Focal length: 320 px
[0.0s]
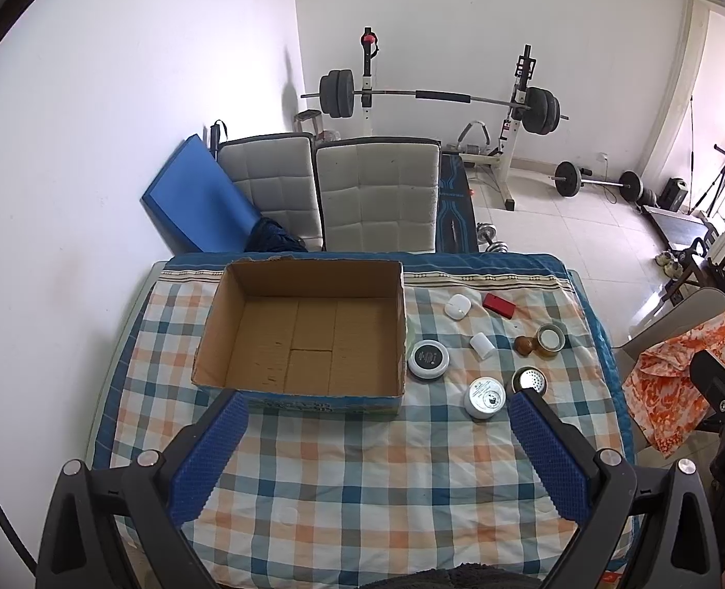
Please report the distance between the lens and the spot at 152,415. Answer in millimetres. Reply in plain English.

Maybe 502 mm.

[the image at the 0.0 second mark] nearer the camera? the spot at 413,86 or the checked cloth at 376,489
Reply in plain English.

The checked cloth at 376,489 is closer.

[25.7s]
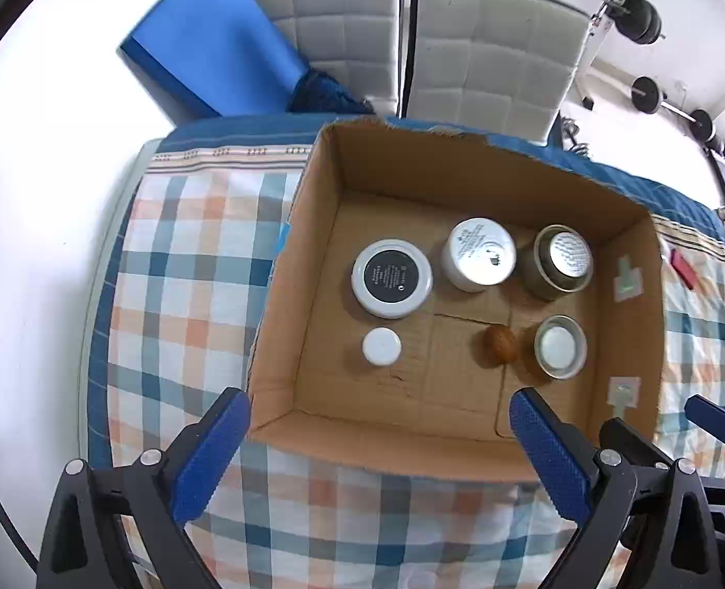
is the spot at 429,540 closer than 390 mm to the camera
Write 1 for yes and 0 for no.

1

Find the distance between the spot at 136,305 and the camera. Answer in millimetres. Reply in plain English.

The depth is 320 mm.

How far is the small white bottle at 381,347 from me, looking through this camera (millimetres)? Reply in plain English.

Its depth is about 256 mm.

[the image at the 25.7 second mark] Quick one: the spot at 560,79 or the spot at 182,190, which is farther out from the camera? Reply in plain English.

The spot at 560,79 is further.

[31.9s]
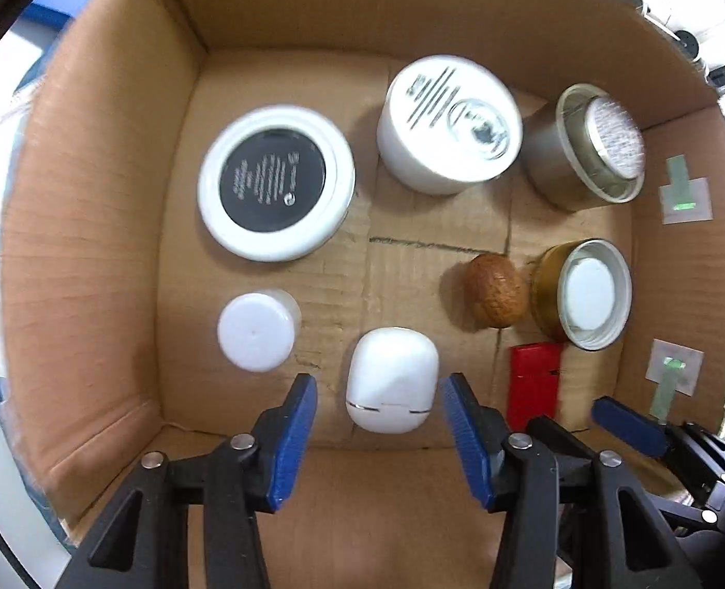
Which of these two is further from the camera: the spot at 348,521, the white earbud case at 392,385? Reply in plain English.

Looks like the white earbud case at 392,385.

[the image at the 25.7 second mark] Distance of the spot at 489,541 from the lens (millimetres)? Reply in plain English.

246 mm, roughly.

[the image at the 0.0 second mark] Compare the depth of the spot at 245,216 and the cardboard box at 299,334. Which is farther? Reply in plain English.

The farther one is the spot at 245,216.

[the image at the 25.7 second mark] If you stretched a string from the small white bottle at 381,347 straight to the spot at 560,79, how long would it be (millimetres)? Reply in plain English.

It comes to 726 mm.

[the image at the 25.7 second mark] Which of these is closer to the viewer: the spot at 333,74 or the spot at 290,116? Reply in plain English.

The spot at 290,116.

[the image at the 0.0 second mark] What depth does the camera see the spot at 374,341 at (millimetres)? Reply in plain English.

Roughly 588 mm.

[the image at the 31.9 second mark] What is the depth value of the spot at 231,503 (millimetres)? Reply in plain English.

The camera is 53 mm from the spot at 231,503.

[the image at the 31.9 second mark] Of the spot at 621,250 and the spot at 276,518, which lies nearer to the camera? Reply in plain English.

The spot at 276,518 is in front.

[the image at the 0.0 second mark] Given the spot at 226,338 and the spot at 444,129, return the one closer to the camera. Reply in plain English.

The spot at 226,338 is the nearer one.

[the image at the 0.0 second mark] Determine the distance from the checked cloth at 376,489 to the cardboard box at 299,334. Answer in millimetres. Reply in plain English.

Straight line: 319 mm.

